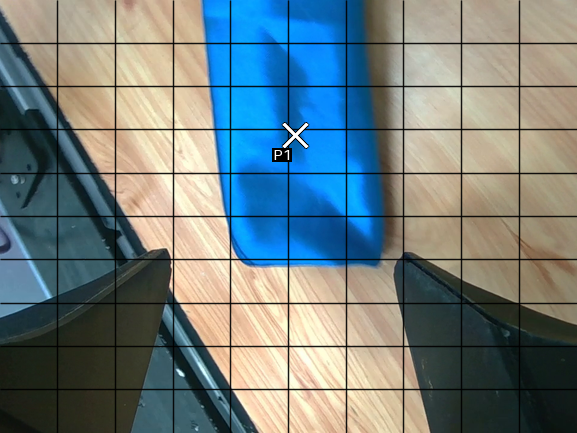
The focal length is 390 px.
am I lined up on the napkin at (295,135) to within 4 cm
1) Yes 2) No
1
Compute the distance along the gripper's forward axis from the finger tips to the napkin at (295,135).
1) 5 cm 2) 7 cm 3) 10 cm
1
